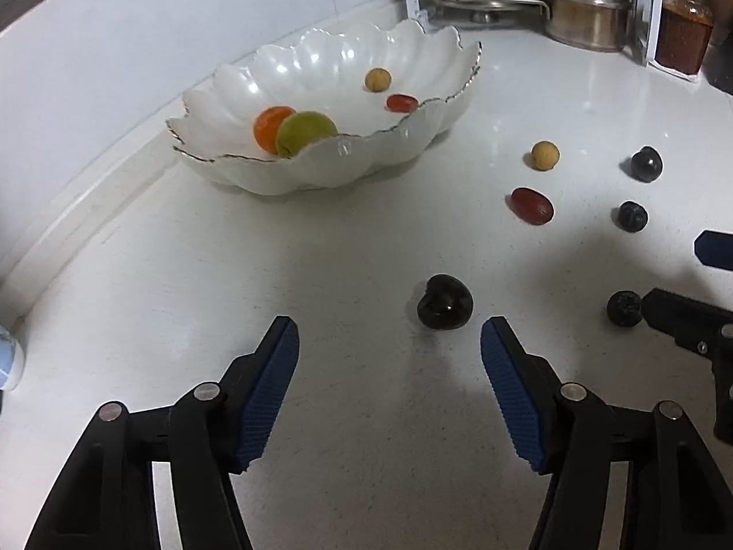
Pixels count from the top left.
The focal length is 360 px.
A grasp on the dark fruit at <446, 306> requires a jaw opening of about 27 mm.
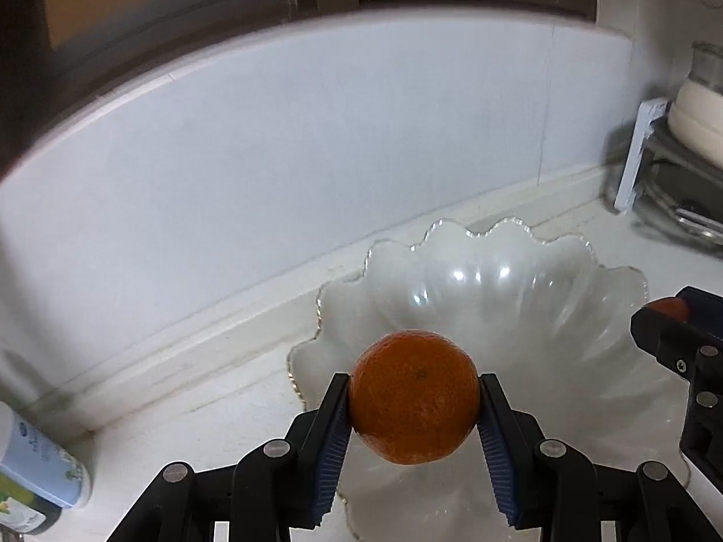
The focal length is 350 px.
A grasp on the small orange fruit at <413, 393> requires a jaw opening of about 39 mm.
